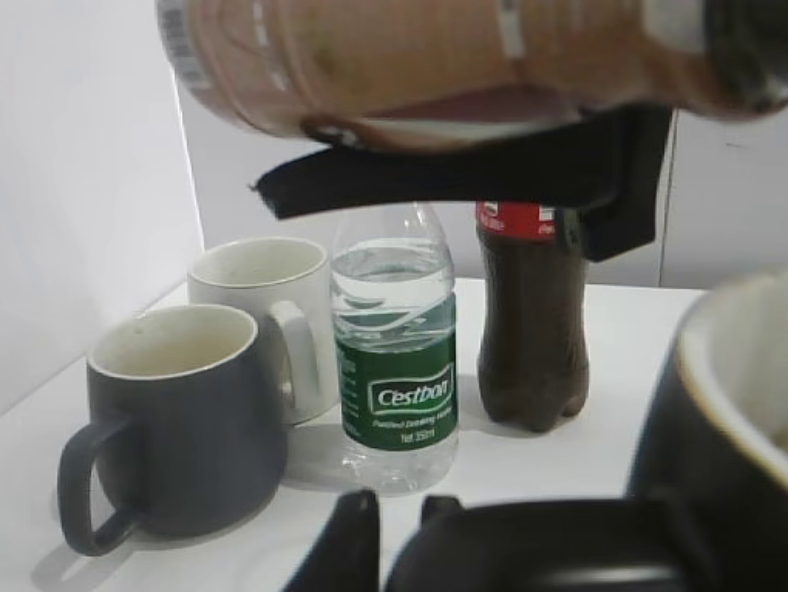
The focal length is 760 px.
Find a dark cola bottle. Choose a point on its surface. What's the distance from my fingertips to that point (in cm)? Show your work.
Where the fingertips would meet: pixel (398, 567), depth ≈ 12.0 cm
Dark cola bottle: pixel (533, 317), depth ≈ 39.2 cm
Ahead = object depth - fingertip depth = 39.2 - 12.0 = 27.2 cm
Right of the fingertips ≈ 7.6 cm
Down from the fingertips ≈ -4.8 cm
Total distance = √(ahead² + right² + down²) = √(27.2² + 7.6² + (-4.8)²) = 28.6 cm
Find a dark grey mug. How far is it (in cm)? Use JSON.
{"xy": [187, 425], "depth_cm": 32.7}
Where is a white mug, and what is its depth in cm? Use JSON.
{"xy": [258, 302], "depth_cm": 40.4}
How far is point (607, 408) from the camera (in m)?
0.435
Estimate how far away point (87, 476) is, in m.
0.309
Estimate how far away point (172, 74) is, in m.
0.640
